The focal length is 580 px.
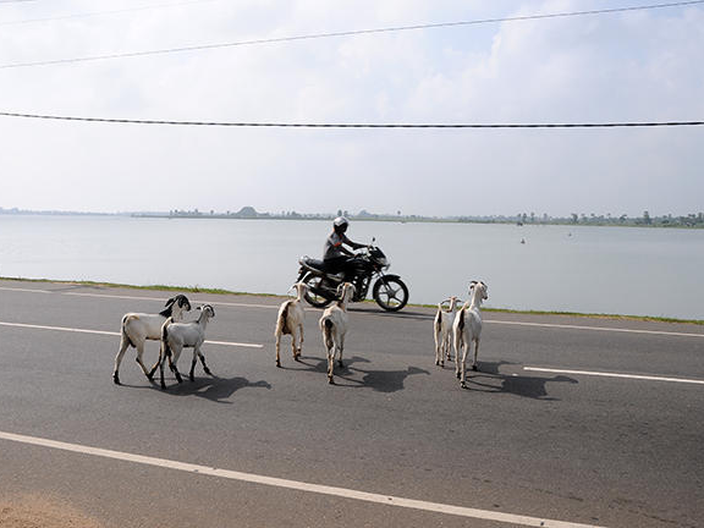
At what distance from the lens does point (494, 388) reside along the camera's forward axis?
27.0ft

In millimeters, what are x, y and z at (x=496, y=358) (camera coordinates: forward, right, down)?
(9971, 2498, 1637)

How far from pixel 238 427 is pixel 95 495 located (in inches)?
73.0

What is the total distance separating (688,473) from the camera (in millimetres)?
5499

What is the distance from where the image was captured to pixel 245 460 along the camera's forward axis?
5730 mm

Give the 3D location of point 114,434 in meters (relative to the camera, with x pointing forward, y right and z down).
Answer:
(6.40, -2.60, 1.87)

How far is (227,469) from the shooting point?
18.1 feet

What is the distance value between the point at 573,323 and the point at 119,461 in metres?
10.9

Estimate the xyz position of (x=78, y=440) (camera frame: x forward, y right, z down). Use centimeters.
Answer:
(621, -290, 188)

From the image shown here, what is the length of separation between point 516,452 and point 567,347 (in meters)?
5.44

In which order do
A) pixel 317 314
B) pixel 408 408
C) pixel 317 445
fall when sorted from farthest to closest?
1. pixel 317 314
2. pixel 408 408
3. pixel 317 445

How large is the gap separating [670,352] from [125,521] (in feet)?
31.6

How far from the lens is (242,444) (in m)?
6.13

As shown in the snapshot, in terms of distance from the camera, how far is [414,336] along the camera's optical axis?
39.0 ft

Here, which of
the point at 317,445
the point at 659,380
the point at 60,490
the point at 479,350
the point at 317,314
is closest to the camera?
the point at 60,490

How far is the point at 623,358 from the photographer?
1004 centimetres

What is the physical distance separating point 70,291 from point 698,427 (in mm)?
17035

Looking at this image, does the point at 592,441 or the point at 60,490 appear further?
the point at 592,441

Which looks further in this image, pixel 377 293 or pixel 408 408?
pixel 377 293

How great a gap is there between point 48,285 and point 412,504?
18150 mm

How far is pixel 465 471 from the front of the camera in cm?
550

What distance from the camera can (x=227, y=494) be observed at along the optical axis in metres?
5.03

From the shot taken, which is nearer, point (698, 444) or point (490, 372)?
point (698, 444)
